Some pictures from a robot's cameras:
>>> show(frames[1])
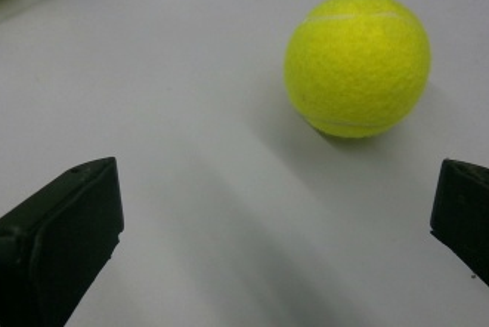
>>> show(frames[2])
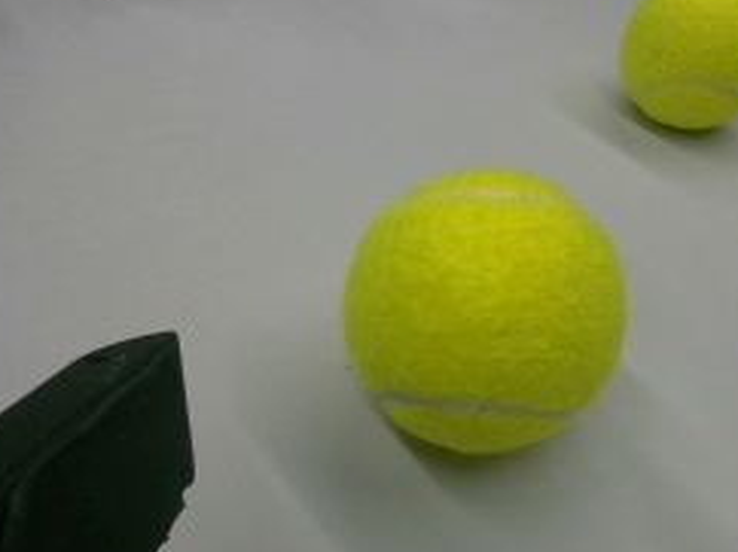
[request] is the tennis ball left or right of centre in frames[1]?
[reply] right
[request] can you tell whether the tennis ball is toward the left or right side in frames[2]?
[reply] right
